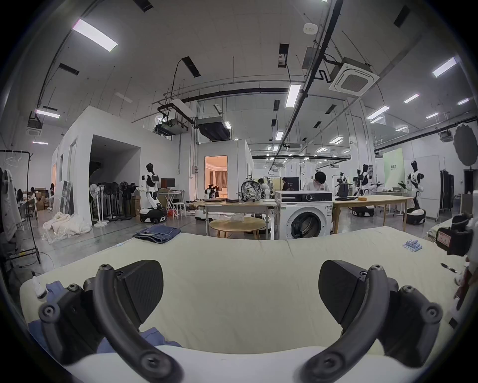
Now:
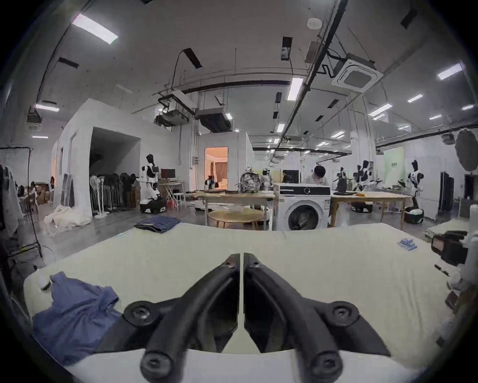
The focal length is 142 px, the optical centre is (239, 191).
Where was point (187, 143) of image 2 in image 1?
[186, 152]
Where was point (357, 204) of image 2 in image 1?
[358, 209]
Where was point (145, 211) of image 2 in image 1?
[145, 220]
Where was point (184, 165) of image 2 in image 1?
[184, 175]
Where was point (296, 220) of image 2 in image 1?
[298, 227]
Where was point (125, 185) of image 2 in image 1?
[124, 194]
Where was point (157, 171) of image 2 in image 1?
[157, 180]
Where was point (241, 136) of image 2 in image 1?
[241, 144]
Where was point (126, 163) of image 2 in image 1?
[126, 172]
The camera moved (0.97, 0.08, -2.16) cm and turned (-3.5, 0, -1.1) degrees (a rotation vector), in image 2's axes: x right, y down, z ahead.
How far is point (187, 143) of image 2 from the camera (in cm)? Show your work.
Match in image 1: (186, 152)
Lens distortion: small
Corrected for the turn = (186, 152) rotated by (3.5, 0, 1.1) degrees = (186, 141)
Disparity in y = 141 - 143 = -2 px, too small to triangulate
Estimated depth ≈ 594.3 cm
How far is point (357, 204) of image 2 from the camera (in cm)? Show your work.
Match in image 1: (358, 209)
Lens distortion: too large to triangulate
Estimated depth ≈ 327.7 cm
